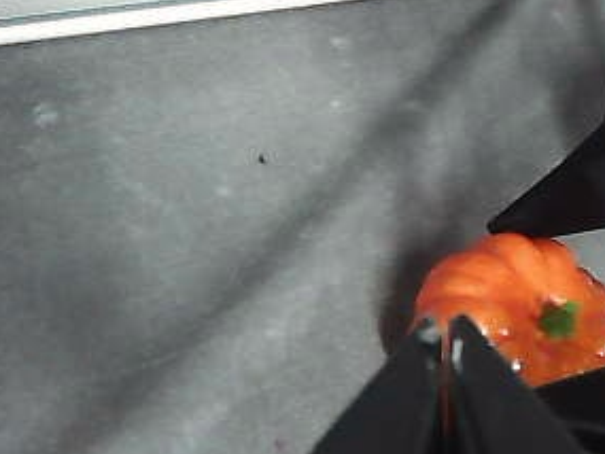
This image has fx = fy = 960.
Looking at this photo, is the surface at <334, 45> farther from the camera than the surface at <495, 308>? Yep.
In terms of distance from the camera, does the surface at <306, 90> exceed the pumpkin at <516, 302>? Yep.
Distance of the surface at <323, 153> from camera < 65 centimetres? Yep.
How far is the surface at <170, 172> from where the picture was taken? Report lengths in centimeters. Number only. 37.7
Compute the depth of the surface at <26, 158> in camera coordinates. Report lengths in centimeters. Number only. 36.2
